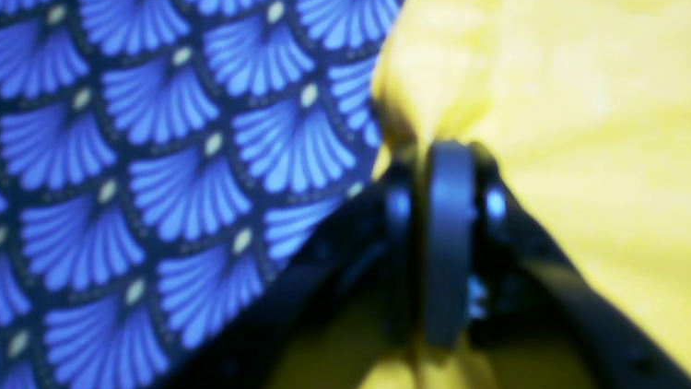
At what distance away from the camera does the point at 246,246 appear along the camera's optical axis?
125 millimetres

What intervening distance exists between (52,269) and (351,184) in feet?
0.252

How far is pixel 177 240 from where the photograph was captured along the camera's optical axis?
13.0 centimetres

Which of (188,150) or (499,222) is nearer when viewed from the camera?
(499,222)

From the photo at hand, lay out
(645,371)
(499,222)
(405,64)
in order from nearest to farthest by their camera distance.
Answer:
(645,371) < (499,222) < (405,64)

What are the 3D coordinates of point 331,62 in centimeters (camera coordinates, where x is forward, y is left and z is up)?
(13.2, 0.3, 3.4)

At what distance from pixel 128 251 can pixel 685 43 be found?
0.483 ft

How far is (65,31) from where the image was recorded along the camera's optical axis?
0.153 metres

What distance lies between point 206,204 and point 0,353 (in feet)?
0.197

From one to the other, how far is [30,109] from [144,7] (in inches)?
1.58

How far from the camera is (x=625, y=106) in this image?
0.369ft

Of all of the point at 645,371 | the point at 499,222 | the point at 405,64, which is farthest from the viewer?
the point at 405,64

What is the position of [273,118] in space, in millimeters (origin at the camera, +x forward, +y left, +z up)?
(132, 17, 19)

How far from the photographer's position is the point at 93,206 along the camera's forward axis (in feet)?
0.452

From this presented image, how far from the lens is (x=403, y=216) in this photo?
3.69 inches

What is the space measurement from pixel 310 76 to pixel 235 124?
0.89 inches

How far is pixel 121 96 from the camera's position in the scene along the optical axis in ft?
0.473

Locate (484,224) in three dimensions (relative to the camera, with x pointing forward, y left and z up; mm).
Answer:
(90, -26, -6)

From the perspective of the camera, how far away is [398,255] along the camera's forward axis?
0.094 m

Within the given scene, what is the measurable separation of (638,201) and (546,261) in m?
0.045

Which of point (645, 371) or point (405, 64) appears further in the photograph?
point (405, 64)

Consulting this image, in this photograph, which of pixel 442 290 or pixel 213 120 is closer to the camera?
pixel 442 290

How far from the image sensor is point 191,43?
5.66 inches
